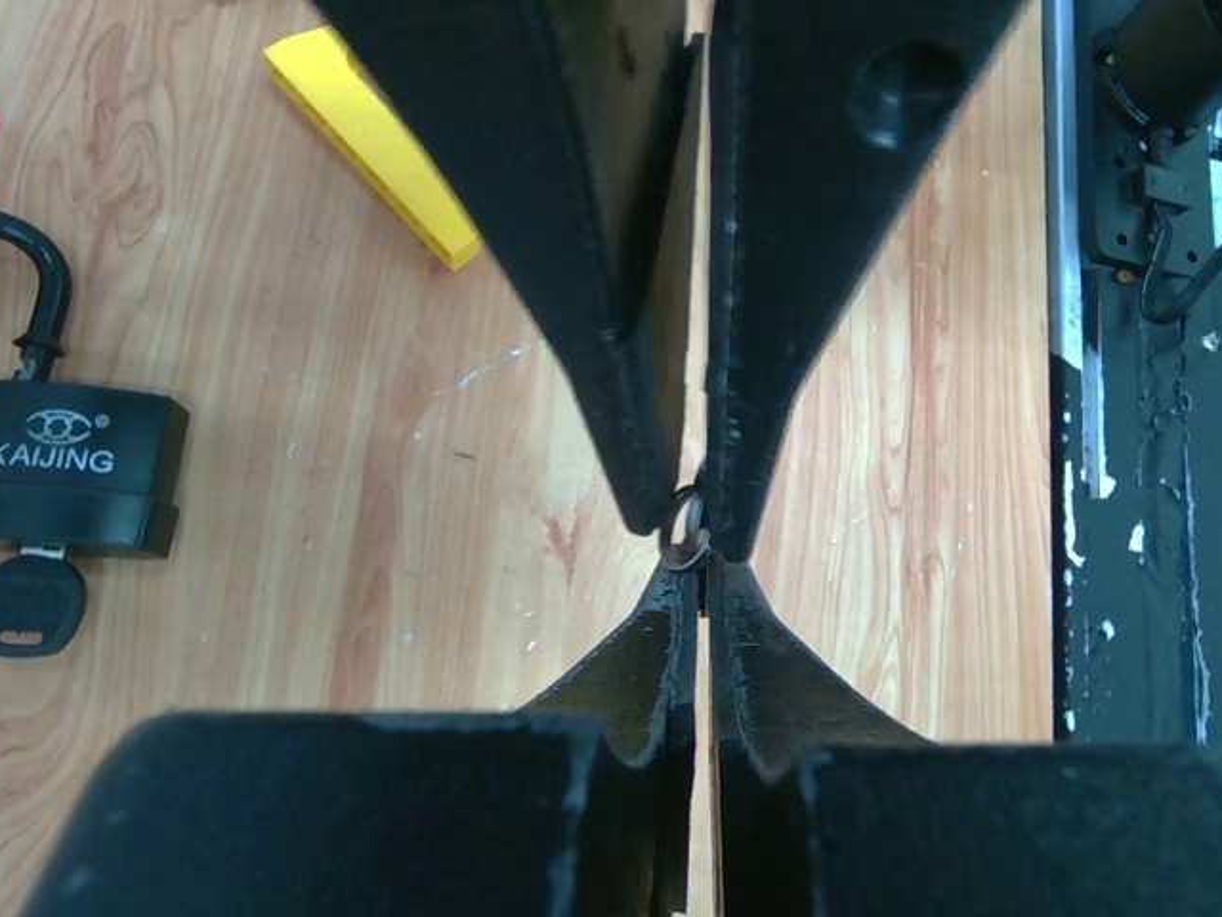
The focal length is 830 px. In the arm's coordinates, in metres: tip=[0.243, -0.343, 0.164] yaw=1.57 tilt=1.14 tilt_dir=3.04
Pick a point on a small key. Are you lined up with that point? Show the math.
Small key: at (27, 610)
Spot straight below the gripper: (612, 612)
Offset right in the image: about -0.169 m
Offset up in the image: about -0.006 m
Image right, in the arm's axes = (cos(yaw), sin(yaw)) = (cos(1.57), sin(1.57)) = (0.001, 1.000)
Image up, in the arm's axes = (-sin(yaw), cos(yaw)) = (-1.000, 0.001)
Move = offset right * image right + offset up * image up = -0.169 * (0.001, 1.000) + (-0.006) * (-1.000, 0.001) = (0.006, -0.169) m
New position = tip + move = (0.243, -0.343) + (0.006, -0.169) = (0.249, -0.512) m
Distance to move = sqrt(0.006^2 + (-0.169)^2) = 0.169 m
Lined up (within 0.02 m)? 0.169 >= 0.02, so no
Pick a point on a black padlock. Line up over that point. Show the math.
Black padlock: at (60, 486)
Spot straight below the gripper: (612, 612)
Offset right in the image: about -0.162 m
Offset up in the image: about 0.028 m
Image right, in the arm's axes = (cos(yaw), sin(yaw)) = (cos(1.57), sin(1.57)) = (0.001, 1.000)
Image up, in the arm's axes = (-sin(yaw), cos(yaw)) = (-1.000, 0.001)
Move = offset right * image right + offset up * image up = -0.162 * (0.001, 1.000) + 0.028 * (-1.000, 0.001) = (-0.028, -0.162) m
New position = tip + move = (0.243, -0.343) + (-0.028, -0.162) = (0.215, -0.505) m
Distance to move = sqrt((-0.028)^2 + (-0.162)^2) = 0.164 m
Lined up already (within 0.02 m)? 0.164 >= 0.02, so no
